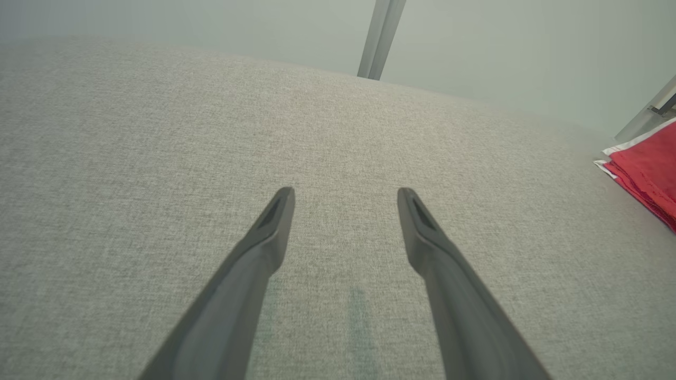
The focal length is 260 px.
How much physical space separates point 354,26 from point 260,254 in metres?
0.661

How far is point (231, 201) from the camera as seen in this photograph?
164 mm

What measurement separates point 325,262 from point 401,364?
64 millimetres

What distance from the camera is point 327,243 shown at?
0.158 m

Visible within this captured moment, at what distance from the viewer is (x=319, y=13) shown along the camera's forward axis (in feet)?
1.916

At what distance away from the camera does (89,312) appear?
0.108 metres

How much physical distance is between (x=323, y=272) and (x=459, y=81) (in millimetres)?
761

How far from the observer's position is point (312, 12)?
582mm

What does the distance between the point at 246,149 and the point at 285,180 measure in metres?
0.044

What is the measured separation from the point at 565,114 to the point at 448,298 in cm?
107.2

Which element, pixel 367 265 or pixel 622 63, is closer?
pixel 367 265

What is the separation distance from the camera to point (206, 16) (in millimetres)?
570

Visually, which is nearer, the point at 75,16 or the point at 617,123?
the point at 75,16

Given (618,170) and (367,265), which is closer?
(367,265)

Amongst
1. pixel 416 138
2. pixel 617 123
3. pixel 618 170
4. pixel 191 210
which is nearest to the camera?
pixel 191 210

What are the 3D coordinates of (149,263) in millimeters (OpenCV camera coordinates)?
(-99, 44, 128)

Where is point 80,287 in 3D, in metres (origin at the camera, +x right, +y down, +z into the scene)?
(-0.124, 0.052, 0.113)

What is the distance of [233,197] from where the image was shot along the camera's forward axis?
0.166 meters

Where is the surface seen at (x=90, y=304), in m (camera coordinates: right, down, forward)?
(-0.116, 0.059, 0.110)

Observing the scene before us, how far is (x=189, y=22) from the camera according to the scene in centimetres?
57.6

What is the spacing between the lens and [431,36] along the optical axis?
645mm

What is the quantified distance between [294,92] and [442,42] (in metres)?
0.549

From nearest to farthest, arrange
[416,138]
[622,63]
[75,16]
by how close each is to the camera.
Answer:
1. [416,138]
2. [75,16]
3. [622,63]
